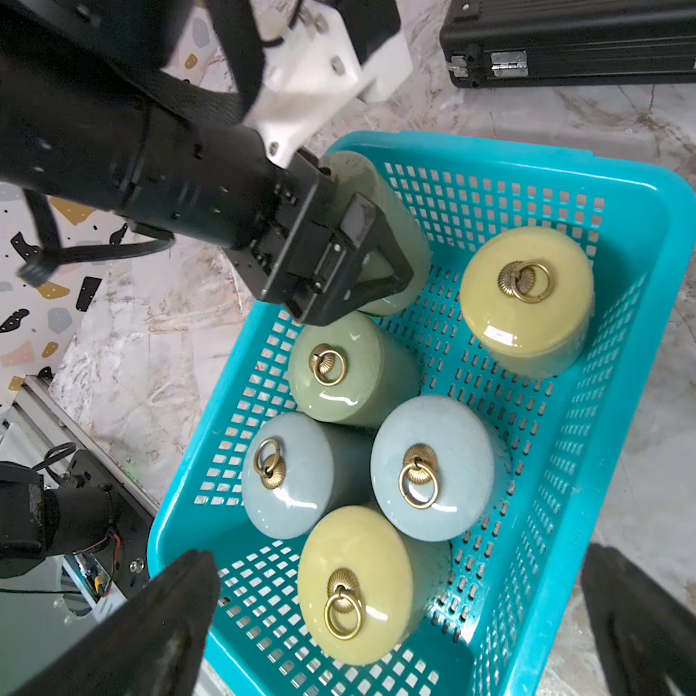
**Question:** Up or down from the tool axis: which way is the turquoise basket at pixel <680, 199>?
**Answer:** Shift up.

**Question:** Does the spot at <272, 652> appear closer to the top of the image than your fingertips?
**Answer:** No.

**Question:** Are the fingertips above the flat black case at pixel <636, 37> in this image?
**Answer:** No.

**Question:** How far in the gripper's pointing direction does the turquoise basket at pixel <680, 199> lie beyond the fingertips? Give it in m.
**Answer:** 0.152 m in the pointing direction.

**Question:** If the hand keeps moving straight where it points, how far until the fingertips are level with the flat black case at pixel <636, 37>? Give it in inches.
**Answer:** 12.1 in forward.

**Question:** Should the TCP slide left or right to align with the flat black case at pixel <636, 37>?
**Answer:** Right, as far as I can tell.

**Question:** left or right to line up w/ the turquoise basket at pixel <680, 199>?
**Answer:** The turquoise basket at pixel <680, 199>? right.

